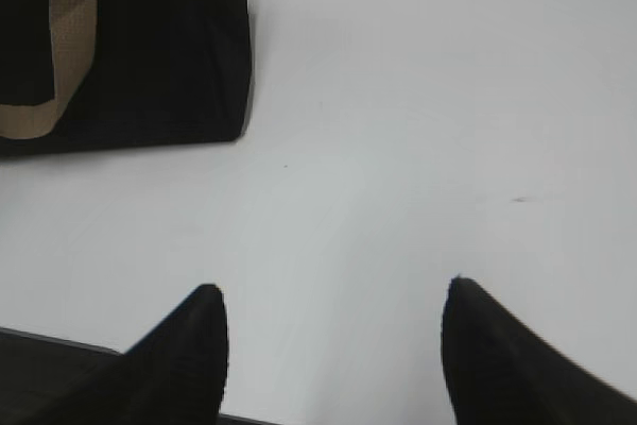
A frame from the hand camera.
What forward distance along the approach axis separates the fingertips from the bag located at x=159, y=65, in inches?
approximately 10.6 inches
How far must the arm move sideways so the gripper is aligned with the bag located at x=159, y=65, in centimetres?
left 11.5 centimetres
